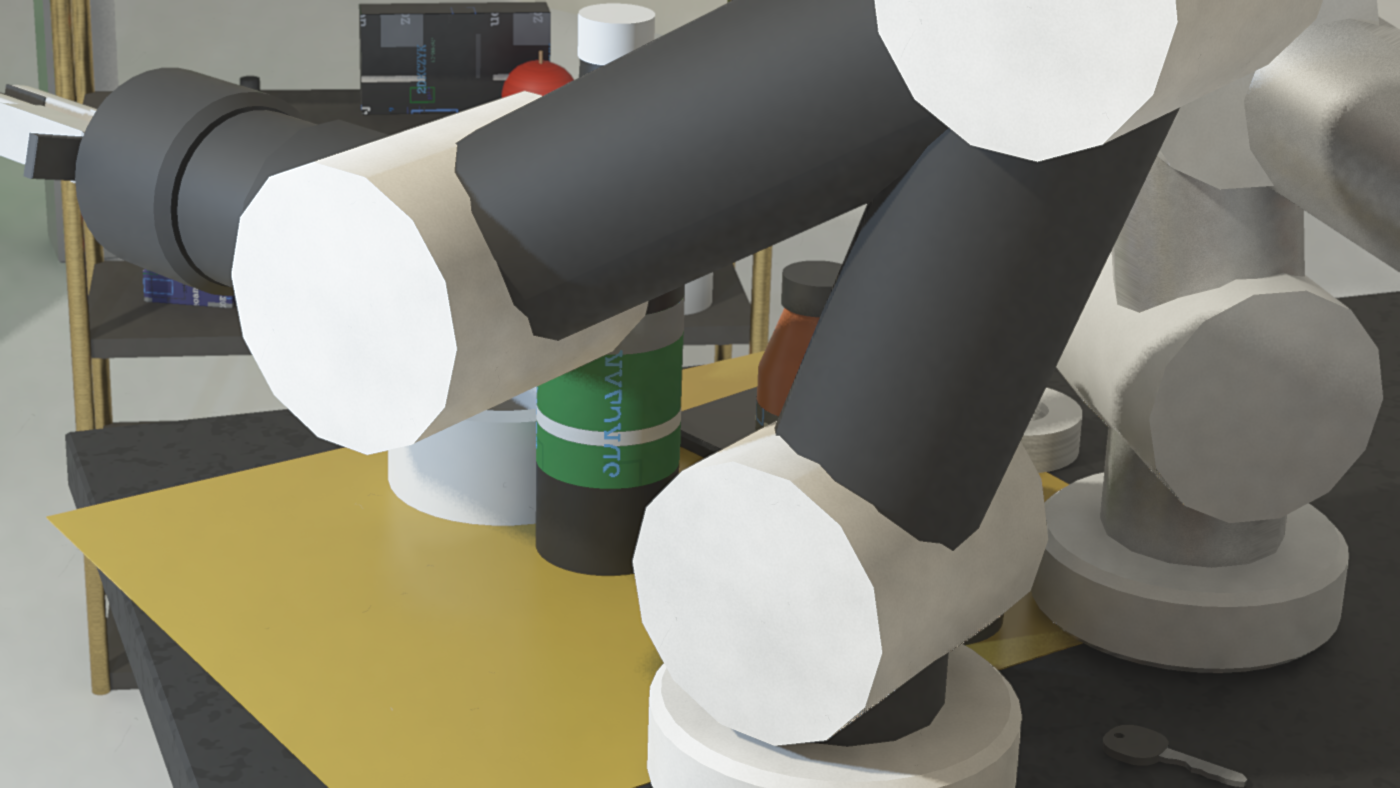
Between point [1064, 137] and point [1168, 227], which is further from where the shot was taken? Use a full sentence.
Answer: Between point [1064, 137] and point [1168, 227], the one that lies farther from the camera is point [1168, 227].
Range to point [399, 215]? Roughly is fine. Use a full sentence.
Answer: From the lens, point [399, 215] is about 90 cm away.
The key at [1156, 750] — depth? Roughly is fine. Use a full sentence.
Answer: The estimated depth of the key at [1156, 750] from the camera is 102 cm.
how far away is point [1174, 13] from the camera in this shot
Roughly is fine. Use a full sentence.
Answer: The estimated depth of point [1174, 13] from the camera is 77 cm.
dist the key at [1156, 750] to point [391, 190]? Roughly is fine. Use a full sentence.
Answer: A string stretched from the key at [1156, 750] to point [391, 190] would measure 36 cm.
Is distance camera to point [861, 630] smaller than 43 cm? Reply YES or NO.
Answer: NO
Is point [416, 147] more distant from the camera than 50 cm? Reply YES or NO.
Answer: YES
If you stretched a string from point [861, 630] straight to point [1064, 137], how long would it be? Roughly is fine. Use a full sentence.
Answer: The segment joining point [861, 630] and point [1064, 137] has a length of 19 cm.
